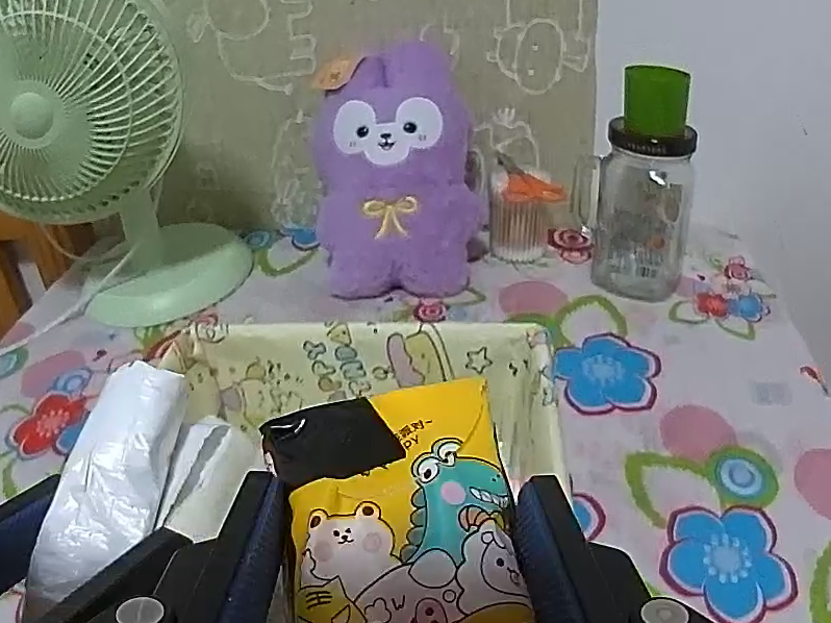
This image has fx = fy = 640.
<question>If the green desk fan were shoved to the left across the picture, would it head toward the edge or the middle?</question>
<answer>the edge</answer>
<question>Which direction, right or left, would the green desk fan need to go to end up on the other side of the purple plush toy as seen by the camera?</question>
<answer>right</answer>
